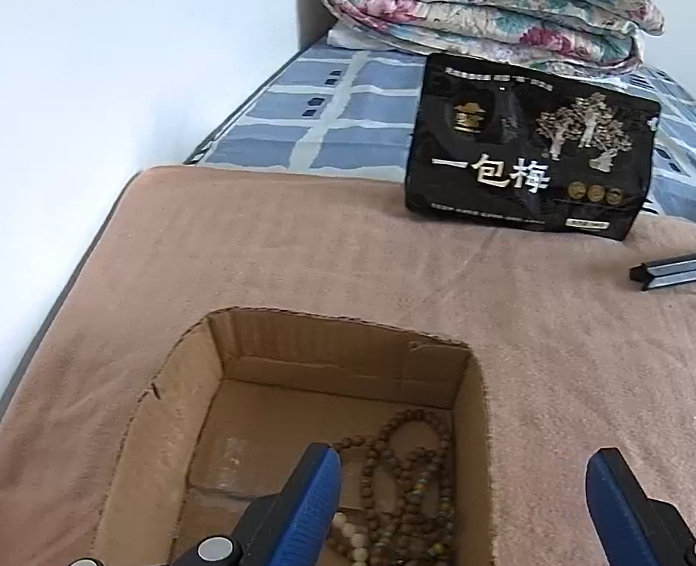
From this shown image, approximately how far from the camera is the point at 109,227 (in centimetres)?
43.9

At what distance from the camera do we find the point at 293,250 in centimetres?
42.0

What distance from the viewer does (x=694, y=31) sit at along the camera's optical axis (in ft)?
3.660

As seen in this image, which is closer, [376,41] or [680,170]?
[680,170]

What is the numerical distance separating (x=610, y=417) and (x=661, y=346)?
10.0cm

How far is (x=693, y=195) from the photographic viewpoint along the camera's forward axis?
1.844 ft

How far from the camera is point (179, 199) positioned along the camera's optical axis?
469mm

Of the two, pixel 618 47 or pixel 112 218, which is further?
pixel 618 47

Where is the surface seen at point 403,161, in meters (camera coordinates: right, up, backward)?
(0.062, 0.145, -0.562)

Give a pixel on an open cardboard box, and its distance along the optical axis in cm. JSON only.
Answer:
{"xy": [474, 432], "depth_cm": 23.5}

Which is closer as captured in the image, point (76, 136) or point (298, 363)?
point (298, 363)

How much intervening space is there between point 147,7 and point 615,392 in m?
0.584

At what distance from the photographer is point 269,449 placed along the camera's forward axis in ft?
0.893

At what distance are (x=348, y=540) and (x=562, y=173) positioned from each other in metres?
0.364

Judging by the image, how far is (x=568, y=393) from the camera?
304mm

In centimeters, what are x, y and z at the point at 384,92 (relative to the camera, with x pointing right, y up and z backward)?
(4.8, 32.1, -77.1)

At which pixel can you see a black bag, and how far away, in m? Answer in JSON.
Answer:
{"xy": [533, 146], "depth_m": 0.411}

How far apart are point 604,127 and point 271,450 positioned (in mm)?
396

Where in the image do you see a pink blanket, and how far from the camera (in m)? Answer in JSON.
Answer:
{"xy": [615, 338], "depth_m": 0.342}

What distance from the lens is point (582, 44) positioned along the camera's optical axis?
883 mm
